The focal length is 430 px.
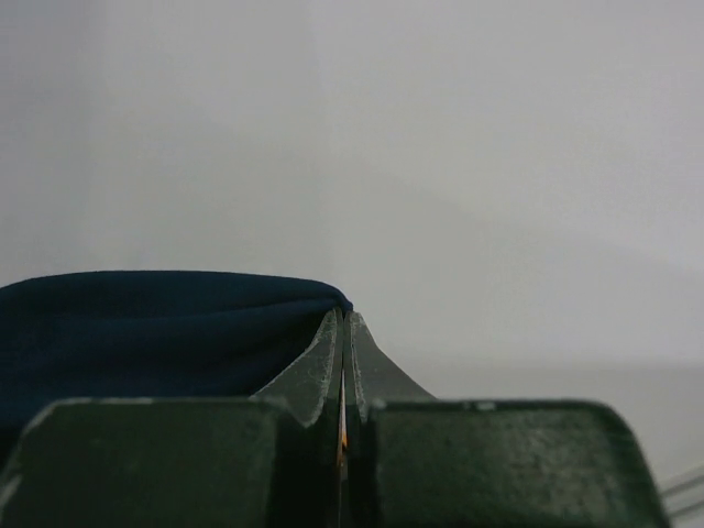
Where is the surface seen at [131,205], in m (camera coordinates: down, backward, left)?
(-0.071, -0.503, 0.258)

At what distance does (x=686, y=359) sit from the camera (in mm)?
478

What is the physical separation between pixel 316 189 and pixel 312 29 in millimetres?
159

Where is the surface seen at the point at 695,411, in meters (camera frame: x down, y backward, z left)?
(0.169, -0.489, -0.398)

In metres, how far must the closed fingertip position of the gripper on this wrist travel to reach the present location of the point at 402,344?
0.378

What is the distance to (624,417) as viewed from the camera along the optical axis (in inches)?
19.74

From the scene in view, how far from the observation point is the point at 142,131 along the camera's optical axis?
1.561ft

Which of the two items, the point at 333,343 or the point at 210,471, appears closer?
the point at 210,471

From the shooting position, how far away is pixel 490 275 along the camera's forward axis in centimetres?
47.9

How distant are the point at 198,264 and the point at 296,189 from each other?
154mm

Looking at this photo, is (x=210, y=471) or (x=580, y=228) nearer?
(x=210, y=471)

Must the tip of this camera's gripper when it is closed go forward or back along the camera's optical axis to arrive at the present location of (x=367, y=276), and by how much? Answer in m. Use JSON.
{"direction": "forward", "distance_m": 0.346}

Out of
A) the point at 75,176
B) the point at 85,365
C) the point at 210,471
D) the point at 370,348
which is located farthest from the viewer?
the point at 75,176

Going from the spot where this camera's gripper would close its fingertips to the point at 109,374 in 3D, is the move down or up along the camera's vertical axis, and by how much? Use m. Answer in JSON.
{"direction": "down", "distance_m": 0.032}

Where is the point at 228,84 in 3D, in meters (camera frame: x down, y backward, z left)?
(-0.190, -0.449, 0.128)

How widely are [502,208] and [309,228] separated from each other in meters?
0.210

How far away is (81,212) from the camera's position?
1.687 feet

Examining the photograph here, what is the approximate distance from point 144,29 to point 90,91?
3.76 inches

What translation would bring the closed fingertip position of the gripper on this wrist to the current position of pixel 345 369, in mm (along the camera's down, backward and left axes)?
(3, 50, -1)

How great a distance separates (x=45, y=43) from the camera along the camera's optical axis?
46.1 centimetres

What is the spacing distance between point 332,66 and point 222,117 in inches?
5.09

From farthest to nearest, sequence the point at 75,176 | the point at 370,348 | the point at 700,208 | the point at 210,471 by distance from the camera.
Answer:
the point at 75,176 → the point at 700,208 → the point at 370,348 → the point at 210,471

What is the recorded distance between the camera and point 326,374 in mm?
93

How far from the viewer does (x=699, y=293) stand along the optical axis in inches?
18.16

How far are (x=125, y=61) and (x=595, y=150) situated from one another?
1.638 ft

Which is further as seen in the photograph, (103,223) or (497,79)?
(103,223)

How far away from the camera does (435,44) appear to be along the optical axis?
416mm
